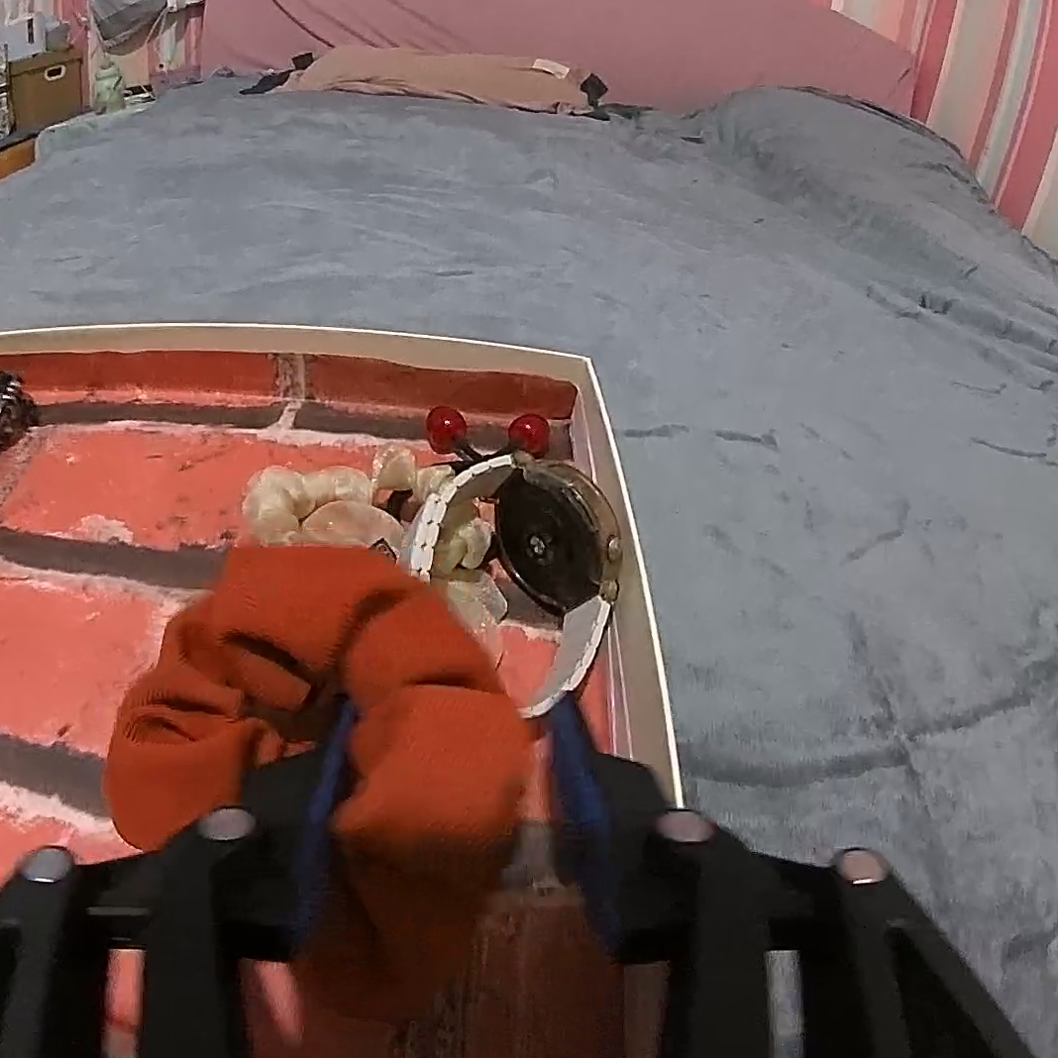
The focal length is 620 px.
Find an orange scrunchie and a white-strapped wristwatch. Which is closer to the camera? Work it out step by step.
Orange scrunchie: at (296, 624), depth: about 11.1 cm
White-strapped wristwatch: at (560, 549), depth: about 16.4 cm
Depths: 11.1 < 16.4
Answer: orange scrunchie
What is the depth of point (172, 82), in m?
1.247
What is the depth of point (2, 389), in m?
0.213
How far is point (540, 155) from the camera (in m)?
0.632
